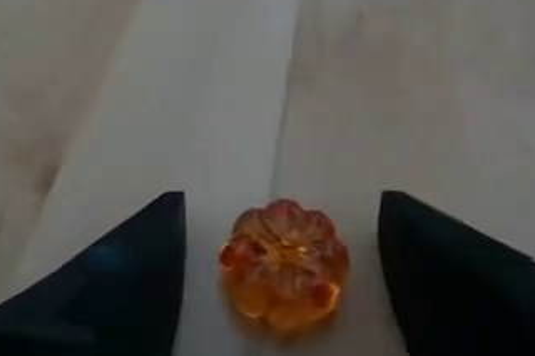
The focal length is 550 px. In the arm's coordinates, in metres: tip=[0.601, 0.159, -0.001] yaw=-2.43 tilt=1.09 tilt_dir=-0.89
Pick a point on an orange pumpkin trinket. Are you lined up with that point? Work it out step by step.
Orange pumpkin trinket: pixel (283, 264)
Spot straight below the gripper: (277, 215)
Offset right in the image ≈ -0.001 m
Offset up in the image ≈ -0.015 m
Image right, in the arm's axes = (cos(yaw), sin(yaw)) = (cos(-2.43), sin(-2.43)) = (-0.757, -0.653)
Image up, in the arm's axes = (-sin(yaw), cos(yaw)) = (0.653, -0.757)
Move = offset right · image right + offset up · image up = -0.001 · (-0.757, -0.653) + (-0.015) · (0.653, -0.757) = (-0.009, 0.012) m
Goal = tip + move = (0.601, 0.159) + (-0.009, 0.012) = (0.592, 0.171) m
Distance to move = √((-0.009)² + 0.012²) = 0.015 m
Lined up (within 0.02 m)? 0.015 < 0.02, so yes
